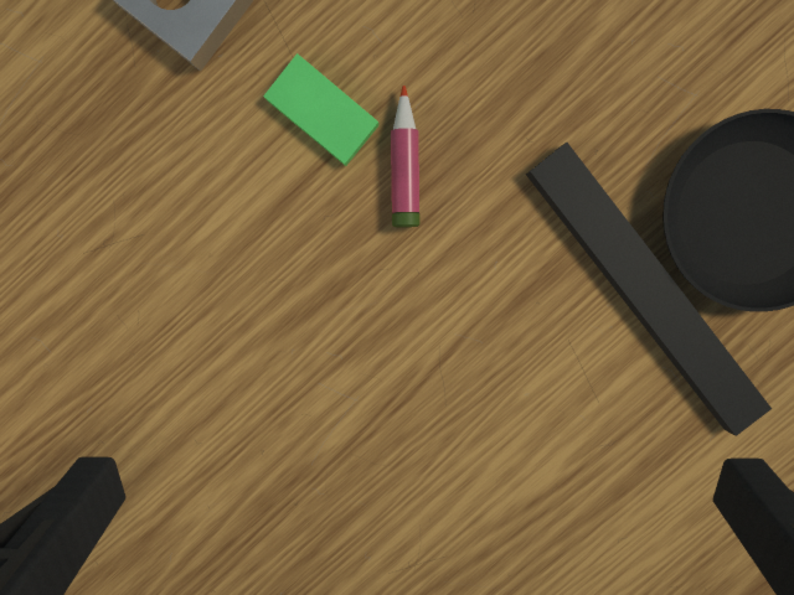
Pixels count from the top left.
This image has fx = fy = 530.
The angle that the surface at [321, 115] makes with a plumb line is 90°.
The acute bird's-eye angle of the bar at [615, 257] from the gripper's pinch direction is 52°.
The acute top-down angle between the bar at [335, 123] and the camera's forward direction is 46°.
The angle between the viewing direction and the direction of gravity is 4°.
